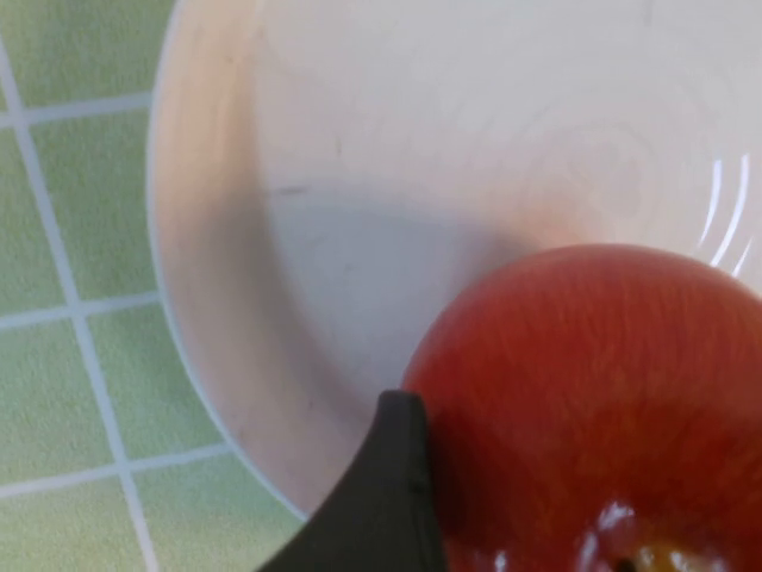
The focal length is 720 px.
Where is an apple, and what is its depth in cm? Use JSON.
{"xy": [594, 383], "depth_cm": 9.4}
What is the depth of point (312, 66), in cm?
14.3
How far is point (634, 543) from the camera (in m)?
0.09
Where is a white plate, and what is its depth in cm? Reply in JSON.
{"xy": [416, 143], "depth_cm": 15.2}
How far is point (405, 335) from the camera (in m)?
0.17
